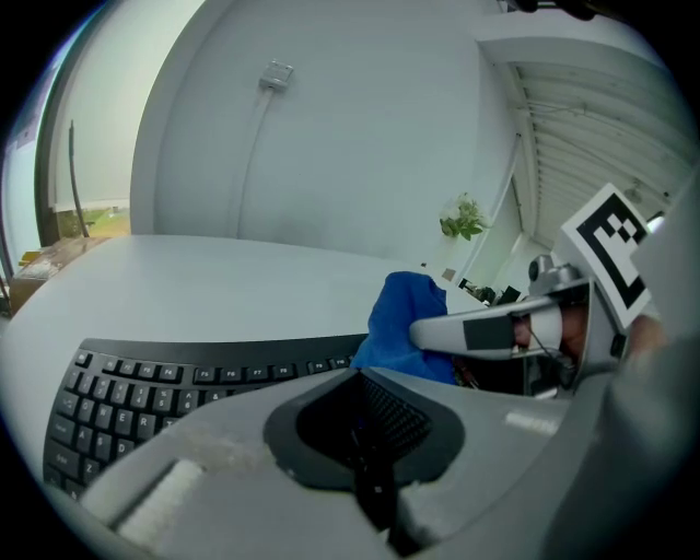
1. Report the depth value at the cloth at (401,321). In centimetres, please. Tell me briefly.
The cloth at (401,321) is at a depth of 12.3 cm.
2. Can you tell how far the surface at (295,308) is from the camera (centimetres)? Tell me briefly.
Relative to the camera, the surface at (295,308) sits at a depth of 21.5 cm.
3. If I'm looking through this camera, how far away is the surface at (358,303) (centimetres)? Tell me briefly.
The surface at (358,303) has a depth from the camera of 28.0 cm.
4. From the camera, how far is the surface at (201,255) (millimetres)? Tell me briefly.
In camera coordinates, the surface at (201,255) has a depth of 250 mm.
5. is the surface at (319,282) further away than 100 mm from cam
yes
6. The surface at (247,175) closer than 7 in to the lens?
no
